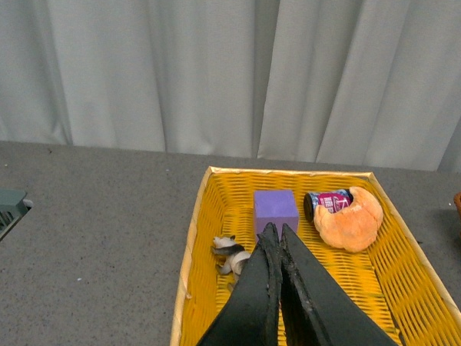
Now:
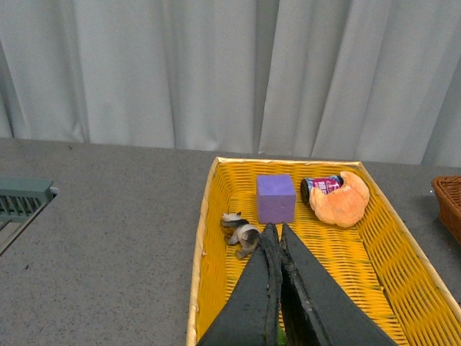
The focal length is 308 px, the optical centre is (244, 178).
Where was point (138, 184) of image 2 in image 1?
[122, 196]
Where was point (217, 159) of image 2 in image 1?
[209, 169]
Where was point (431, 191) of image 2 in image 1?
[450, 204]
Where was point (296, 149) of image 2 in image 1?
[300, 153]
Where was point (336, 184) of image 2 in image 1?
[345, 200]
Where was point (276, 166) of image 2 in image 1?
[277, 177]
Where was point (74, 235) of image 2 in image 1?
[45, 260]
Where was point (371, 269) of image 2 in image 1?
[384, 305]
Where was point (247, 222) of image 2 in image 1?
[241, 248]
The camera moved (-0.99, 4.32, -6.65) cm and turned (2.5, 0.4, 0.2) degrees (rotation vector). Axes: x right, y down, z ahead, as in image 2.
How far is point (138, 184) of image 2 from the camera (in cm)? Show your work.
In image 1: (122, 196)
Lens distortion: small
With the camera's turn undone = (122, 196) rotated by (-2.5, -0.4, -0.2) degrees = (119, 210)
Shift in y = 210 − 184 = 26 px
Pixels from centre = 210 − 178 = 32 px
Depth = (focal length × move down − pixels from centre × move ahead) / shift = (308 × 4.32 − 32 × (-6.65)) / 26 = (1330.56 − (-212.8)) / 26 = 1543.36 / 26 = 59.4 cm
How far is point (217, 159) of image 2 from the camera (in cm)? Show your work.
In image 1: (209, 169)
Lens distortion: small
With the camera's turn undone = (209, 169) rotated by (-2.5, -0.4, -0.2) degrees = (207, 183)
Shift in y = 183 − 159 = 24 px
Pixels from centre = 183 − 178 = 5 px
Depth = (focal length × move down − pixels from centre × move ahead) / shift = (308 × 4.32 − 5 × (-6.65)) / 24 = (1330.56 − (-33.25)) / 24 = 1363.81 / 24 = 56.8 cm
